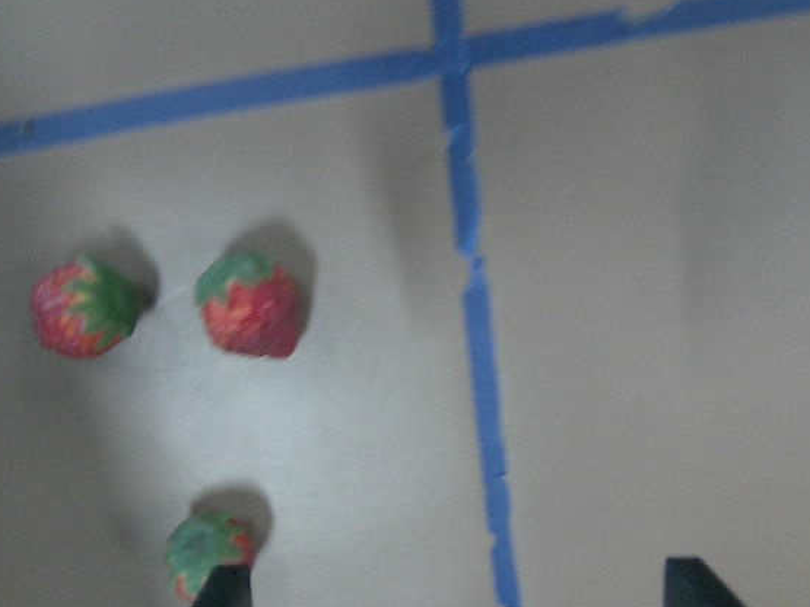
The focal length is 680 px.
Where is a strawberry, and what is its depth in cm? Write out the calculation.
Position in the image: (245, 295)
Edge pixels: (248, 253), (248, 355)
Span in pixels = 355 - 253 = 102 px
Actual span ≈ 3.3 cm
Distance from the camera = focal length × actual span / span in pixels = 680 × 3.3 / 102 = 22.0 cm
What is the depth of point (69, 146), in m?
0.22
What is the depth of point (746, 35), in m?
0.21
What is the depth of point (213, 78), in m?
0.22
